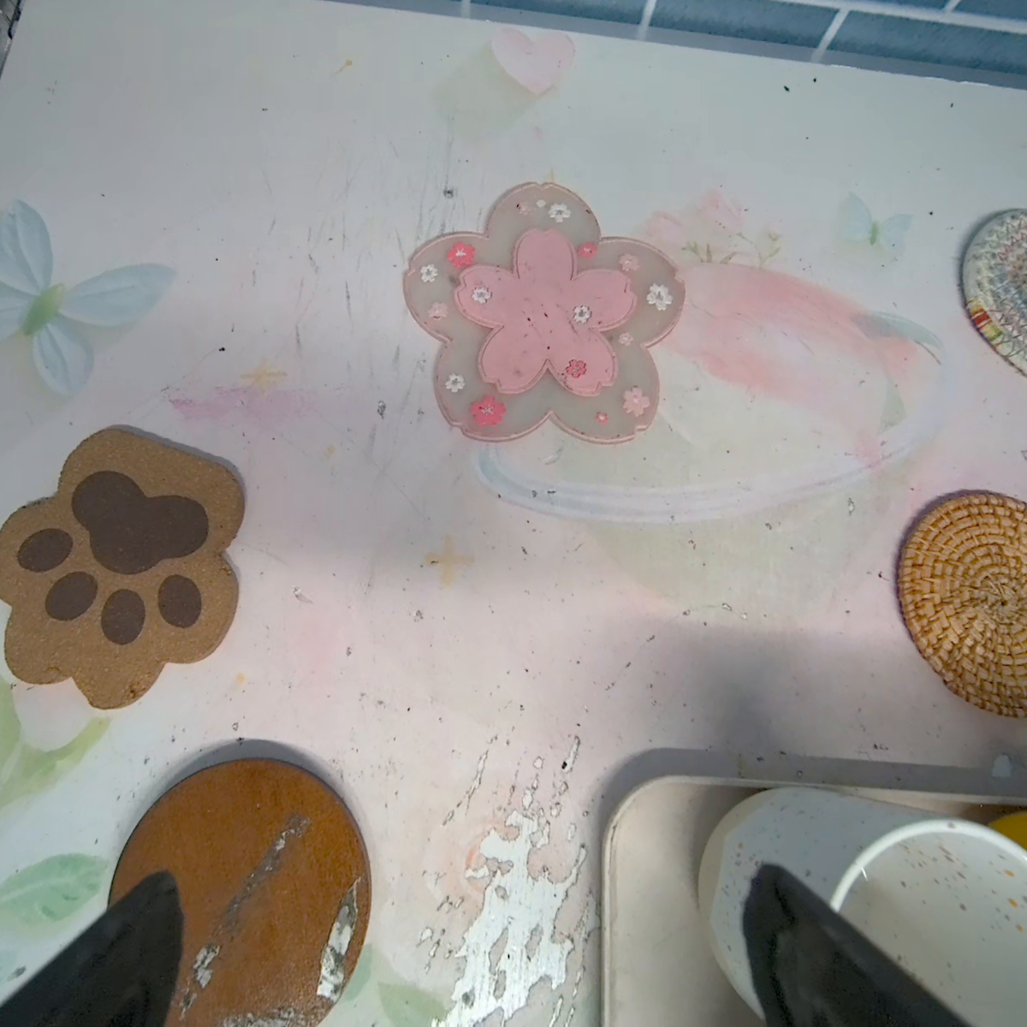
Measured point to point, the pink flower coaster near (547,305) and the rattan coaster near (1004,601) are twenty-eight centimetres apart.
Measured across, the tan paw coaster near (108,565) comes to twelve centimetres.
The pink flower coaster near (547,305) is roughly fifteen centimetres across.
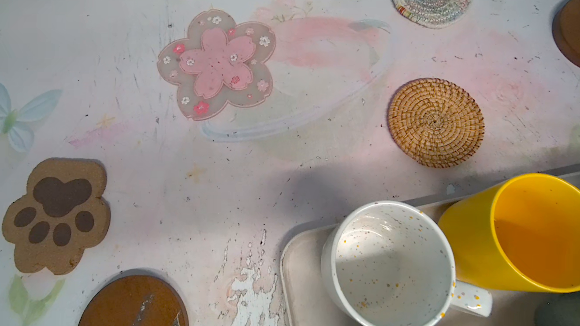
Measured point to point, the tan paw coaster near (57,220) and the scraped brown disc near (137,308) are thirteen centimetres apart.
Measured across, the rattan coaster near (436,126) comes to eleven centimetres.
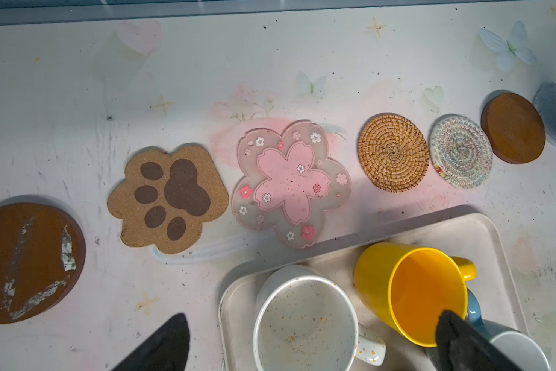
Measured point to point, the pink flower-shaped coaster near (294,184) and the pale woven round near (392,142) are fifteen centimetres apart.
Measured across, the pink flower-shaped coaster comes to fifteen centimetres.
